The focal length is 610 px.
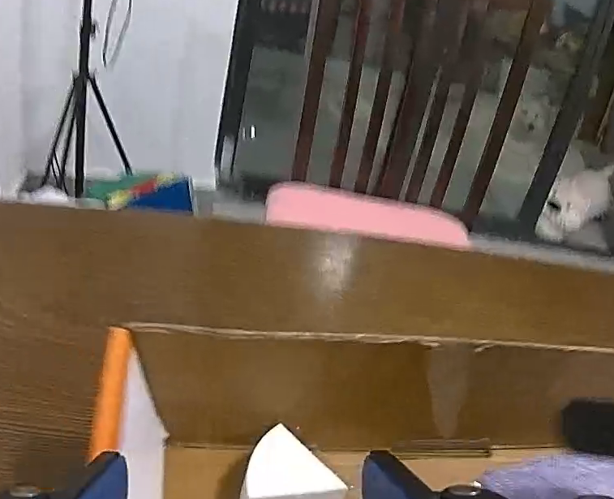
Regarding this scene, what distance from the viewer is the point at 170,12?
1.55 metres

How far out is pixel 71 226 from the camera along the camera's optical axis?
1.286 ft

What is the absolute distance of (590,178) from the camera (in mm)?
2492

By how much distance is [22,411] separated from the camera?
0.842 feet

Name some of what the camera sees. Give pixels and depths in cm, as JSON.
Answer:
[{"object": "white wedge-shaped sponge", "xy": [290, 480], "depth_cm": 23.8}, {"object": "pink cushion", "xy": [363, 212], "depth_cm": 106.3}, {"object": "open cardboard box", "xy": [412, 391], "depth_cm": 26.9}]

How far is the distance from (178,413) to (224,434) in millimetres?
25

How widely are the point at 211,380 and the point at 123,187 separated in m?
1.31

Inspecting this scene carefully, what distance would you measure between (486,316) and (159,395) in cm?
25.1

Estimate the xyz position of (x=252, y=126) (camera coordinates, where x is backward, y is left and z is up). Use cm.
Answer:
(-192.4, 17.0, 39.9)

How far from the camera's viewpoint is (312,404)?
26.0 cm

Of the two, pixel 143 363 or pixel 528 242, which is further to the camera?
pixel 528 242

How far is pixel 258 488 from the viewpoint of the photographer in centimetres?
23.1

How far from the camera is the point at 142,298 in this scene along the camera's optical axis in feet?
1.13

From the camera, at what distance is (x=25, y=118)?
5.334 ft

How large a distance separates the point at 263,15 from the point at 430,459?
1666 millimetres

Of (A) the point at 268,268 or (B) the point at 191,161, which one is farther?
(B) the point at 191,161

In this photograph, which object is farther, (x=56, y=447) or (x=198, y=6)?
(x=198, y=6)

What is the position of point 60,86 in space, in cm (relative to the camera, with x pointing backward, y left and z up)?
(-160.3, 69.7, 48.7)
